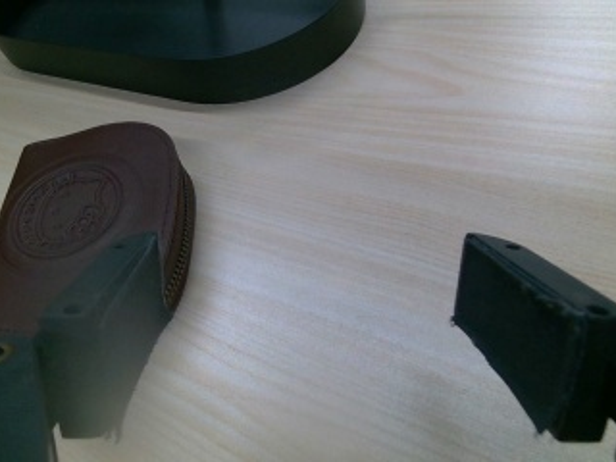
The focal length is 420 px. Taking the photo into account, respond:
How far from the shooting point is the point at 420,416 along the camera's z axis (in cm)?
13.7

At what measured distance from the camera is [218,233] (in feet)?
0.606

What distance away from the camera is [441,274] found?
16.2cm

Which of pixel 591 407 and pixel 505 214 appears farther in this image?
pixel 505 214

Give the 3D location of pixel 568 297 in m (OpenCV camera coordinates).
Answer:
(0.042, 0.011, 0.072)

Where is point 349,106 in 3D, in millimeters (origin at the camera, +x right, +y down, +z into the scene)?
(21, -63, 216)

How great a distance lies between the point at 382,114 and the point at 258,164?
6.6 cm

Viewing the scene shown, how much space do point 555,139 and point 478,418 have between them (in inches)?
4.86

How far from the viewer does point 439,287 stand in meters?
0.159

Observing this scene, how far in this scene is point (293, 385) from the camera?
147 mm

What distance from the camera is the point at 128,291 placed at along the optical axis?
0.076m

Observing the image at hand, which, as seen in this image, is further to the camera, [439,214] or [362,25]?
[362,25]

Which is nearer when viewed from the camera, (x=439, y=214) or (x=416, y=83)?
(x=439, y=214)

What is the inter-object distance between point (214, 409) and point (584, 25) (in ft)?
0.827

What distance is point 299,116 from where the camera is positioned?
21.7 centimetres

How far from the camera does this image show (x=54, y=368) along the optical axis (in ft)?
0.208

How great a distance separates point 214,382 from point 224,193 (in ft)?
0.285

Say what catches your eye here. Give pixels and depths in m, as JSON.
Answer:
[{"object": "tray", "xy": [183, 79], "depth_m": 0.221}, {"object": "pouch", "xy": [72, 231], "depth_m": 0.159}]
